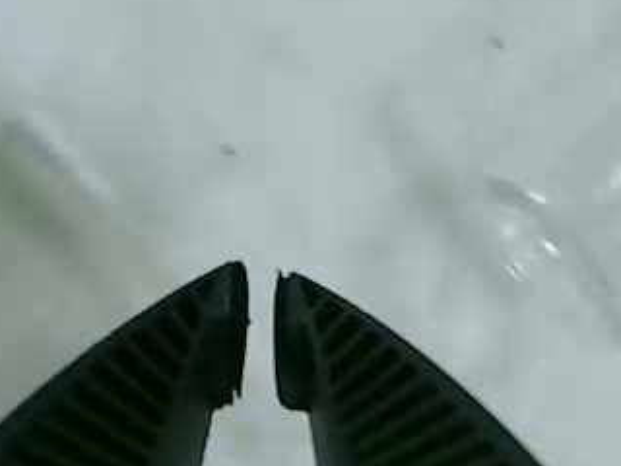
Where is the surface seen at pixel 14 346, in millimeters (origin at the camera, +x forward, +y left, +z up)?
(144, 48, -19)

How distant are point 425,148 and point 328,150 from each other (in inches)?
0.72

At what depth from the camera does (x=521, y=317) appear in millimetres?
168

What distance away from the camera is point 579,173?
16.7 centimetres

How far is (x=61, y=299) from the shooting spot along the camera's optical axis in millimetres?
145

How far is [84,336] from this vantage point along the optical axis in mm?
147

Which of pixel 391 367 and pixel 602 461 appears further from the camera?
pixel 602 461

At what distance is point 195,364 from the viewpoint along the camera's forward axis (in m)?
0.117

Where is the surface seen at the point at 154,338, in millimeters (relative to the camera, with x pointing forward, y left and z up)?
(119, 21, -14)

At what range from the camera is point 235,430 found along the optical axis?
0.157m

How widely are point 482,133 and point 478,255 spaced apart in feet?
0.075

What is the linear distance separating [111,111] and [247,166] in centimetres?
2.4

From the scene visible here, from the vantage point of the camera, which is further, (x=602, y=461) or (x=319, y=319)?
(x=602, y=461)

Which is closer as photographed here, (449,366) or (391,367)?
(391,367)

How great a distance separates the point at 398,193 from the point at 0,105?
0.069m

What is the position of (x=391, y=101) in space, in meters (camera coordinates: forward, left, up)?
(0.156, -0.014, 0.024)

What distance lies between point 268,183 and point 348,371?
48 millimetres

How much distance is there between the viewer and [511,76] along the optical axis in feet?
0.528

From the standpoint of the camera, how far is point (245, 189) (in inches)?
5.93

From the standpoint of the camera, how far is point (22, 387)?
5.72 inches

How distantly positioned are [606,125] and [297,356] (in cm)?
8.1
